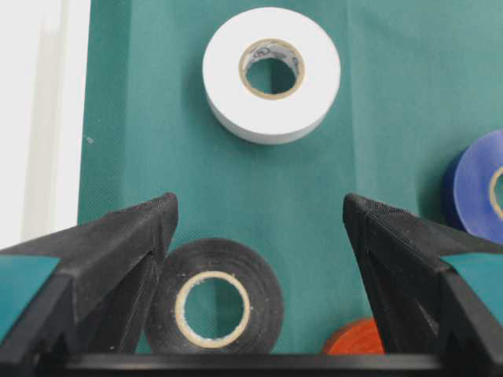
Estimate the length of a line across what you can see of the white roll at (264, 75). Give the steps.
Physical size: about 7.5 cm
Endpoints: (203, 75), (339, 75)
Apparent size = 339 - 203 = 136 px
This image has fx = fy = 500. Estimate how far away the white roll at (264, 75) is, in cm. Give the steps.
Distance = focal length * physical size / apparent size = 500 * 7.5 / 136 = 27.6 cm
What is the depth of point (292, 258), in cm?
27.0
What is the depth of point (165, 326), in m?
0.243
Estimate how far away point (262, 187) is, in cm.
27.9
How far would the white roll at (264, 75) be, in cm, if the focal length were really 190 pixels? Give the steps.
Distance = focal length * physical size / apparent size = 190 * 7.5 / 136 = 10.5 cm
